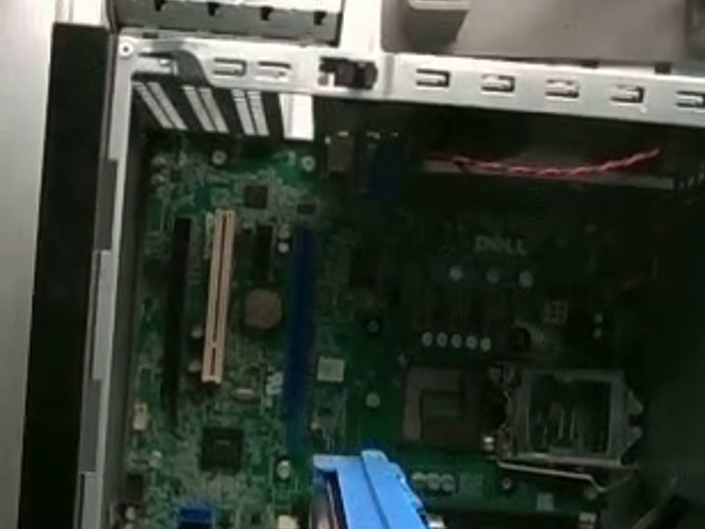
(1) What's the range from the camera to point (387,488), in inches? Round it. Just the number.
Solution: 9
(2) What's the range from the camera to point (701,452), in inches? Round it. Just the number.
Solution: 15
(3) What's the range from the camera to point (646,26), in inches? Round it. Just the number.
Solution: 19
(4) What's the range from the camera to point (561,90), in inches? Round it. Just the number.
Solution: 12
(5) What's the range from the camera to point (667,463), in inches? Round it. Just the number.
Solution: 16
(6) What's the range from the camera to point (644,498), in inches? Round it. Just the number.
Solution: 19
